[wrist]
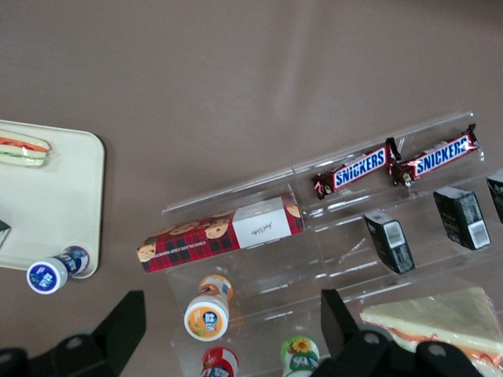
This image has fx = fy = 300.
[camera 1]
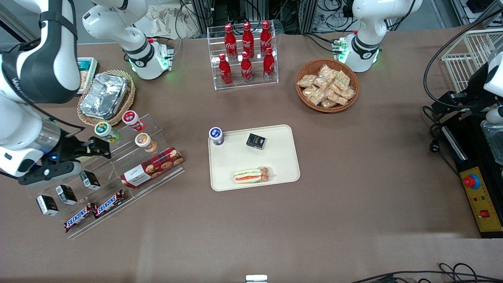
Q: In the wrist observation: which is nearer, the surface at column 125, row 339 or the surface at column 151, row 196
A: The surface at column 125, row 339.
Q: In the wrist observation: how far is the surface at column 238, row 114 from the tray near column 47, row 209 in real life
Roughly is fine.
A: 15 in.
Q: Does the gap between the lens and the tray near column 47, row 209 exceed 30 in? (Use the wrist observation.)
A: No.
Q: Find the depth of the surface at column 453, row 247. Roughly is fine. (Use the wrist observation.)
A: 20 in.
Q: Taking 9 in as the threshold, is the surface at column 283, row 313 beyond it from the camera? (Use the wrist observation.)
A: Yes.
